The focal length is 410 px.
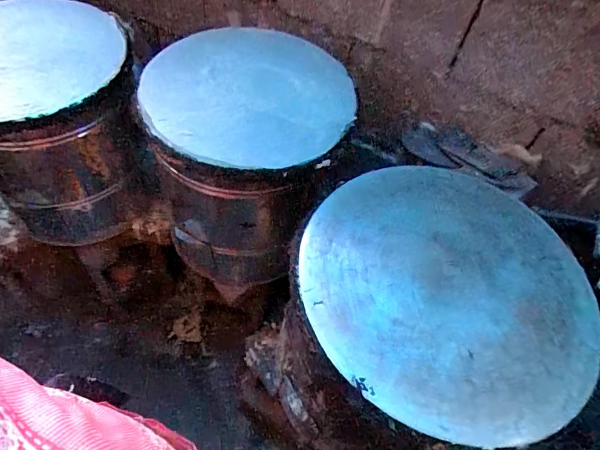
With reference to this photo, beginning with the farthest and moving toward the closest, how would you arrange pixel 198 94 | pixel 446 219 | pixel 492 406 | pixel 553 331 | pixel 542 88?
pixel 542 88 → pixel 198 94 → pixel 446 219 → pixel 553 331 → pixel 492 406

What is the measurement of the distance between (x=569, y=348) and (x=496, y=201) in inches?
8.57

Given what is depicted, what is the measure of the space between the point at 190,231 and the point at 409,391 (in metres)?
0.513

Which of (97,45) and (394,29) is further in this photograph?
(394,29)

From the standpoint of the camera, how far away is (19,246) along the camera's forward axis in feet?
3.243

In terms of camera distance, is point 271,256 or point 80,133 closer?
point 80,133

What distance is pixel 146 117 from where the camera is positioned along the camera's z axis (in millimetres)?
650

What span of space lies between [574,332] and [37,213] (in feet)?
3.444

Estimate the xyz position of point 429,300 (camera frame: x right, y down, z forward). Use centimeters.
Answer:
(15.6, 9.1, 51.7)

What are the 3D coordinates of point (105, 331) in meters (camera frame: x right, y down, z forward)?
(-0.583, 0.320, 1.183)

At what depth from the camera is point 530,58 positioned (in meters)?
0.745

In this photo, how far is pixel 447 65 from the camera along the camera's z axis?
2.663 feet

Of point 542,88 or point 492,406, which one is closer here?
point 492,406

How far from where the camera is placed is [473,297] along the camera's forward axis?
0.526m

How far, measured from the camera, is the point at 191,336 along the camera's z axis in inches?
49.50

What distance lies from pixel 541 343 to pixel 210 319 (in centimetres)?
94.0

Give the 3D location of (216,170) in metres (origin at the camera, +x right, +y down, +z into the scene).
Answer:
(-0.129, -0.084, 0.627)

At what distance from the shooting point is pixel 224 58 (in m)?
0.721

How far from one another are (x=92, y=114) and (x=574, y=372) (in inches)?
31.53

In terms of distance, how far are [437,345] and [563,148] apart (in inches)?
20.68

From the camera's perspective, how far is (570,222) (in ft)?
2.718

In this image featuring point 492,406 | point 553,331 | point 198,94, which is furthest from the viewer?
point 198,94

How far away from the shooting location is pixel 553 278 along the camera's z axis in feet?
1.878
